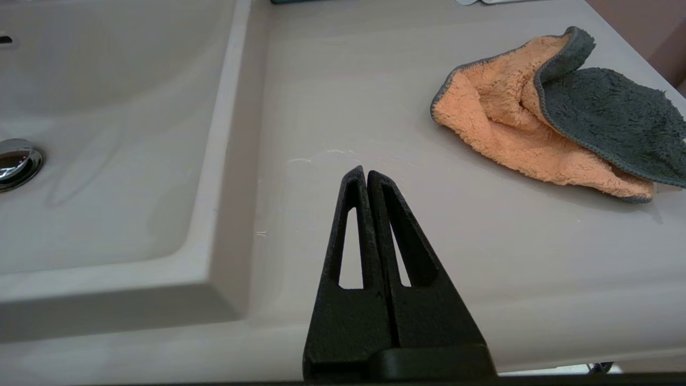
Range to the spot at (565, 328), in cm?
19.9 cm.

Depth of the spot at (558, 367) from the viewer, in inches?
7.9 in.

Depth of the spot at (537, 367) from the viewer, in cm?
20.0 cm.

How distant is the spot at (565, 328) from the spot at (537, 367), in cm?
2.8 cm.

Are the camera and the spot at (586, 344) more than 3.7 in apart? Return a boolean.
True

